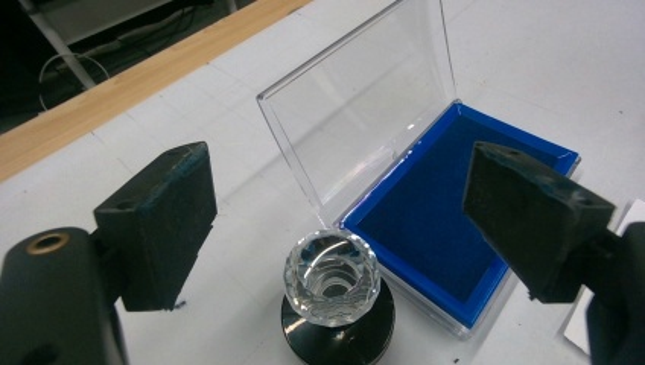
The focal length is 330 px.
If this picture were rotated 90 degrees counterclockwise, which of the faceted crystal knob or the black disc would be further left?
Answer:
the faceted crystal knob
Suppose the image is mirrored top-to-bottom; is the black disc then positioned higher in it than the faceted crystal knob?
Answer:
yes
